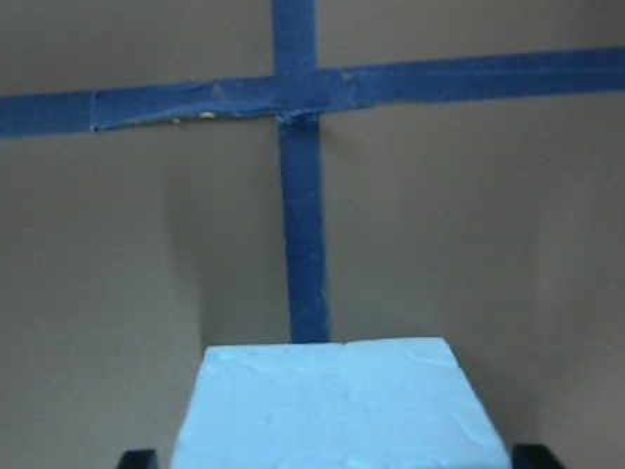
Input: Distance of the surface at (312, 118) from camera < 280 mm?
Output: Yes
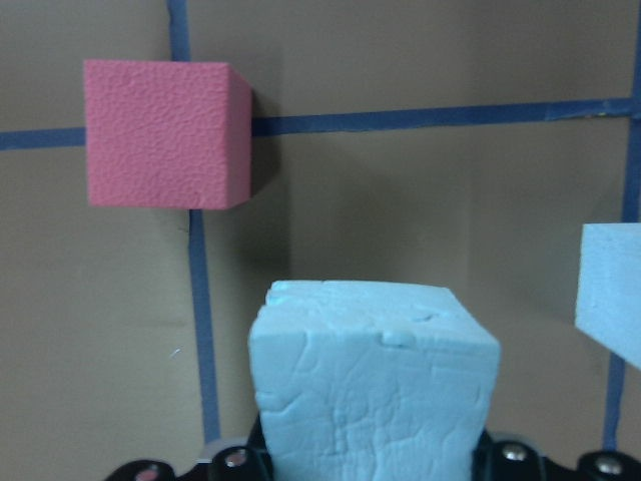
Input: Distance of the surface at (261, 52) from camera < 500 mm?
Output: Yes
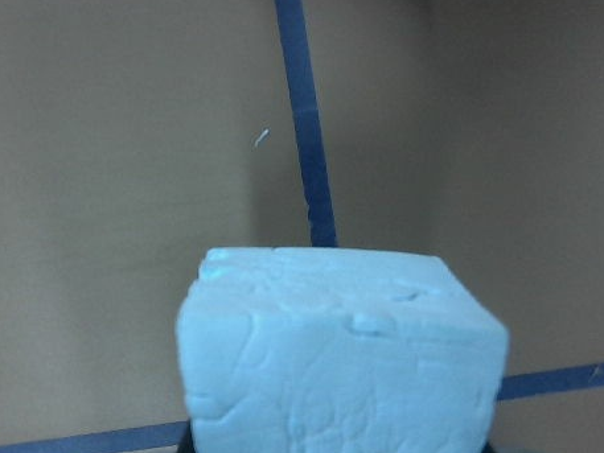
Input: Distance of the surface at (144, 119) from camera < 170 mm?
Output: No
